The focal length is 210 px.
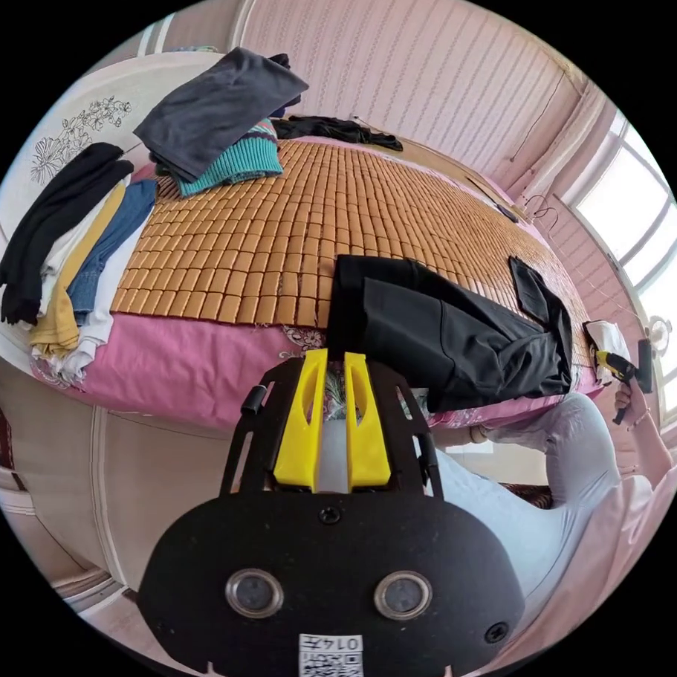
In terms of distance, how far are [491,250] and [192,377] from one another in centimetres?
86.3

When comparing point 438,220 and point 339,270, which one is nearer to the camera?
point 339,270

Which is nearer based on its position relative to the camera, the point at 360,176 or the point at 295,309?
the point at 295,309

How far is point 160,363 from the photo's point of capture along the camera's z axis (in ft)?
0.717

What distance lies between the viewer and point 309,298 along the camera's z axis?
0.951 feet

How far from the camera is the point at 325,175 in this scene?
0.510 m

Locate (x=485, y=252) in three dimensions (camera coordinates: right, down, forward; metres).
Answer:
(0.468, -0.282, 0.543)

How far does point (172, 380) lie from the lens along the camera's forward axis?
0.220 meters

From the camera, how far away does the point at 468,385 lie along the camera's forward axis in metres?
0.240

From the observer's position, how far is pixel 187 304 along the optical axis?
0.254m

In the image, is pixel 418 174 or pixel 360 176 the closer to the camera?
pixel 360 176

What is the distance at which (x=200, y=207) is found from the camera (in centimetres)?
35.7

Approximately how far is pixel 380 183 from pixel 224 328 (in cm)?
64.1

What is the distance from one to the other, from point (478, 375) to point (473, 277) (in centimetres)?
29.1

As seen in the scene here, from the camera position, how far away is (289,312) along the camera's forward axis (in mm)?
275

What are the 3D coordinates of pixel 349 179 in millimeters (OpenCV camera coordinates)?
(33, -478, 528)

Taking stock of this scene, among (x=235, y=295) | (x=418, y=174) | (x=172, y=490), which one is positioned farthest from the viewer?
(x=418, y=174)

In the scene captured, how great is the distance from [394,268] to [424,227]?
0.274m

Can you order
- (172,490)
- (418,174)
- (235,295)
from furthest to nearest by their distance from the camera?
1. (418,174)
2. (172,490)
3. (235,295)

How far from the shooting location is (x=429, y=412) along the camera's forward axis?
26.7 centimetres

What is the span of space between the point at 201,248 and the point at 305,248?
18.7 cm

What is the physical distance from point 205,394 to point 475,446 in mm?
1303

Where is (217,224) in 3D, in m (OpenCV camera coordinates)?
(-0.235, -0.226, 0.336)
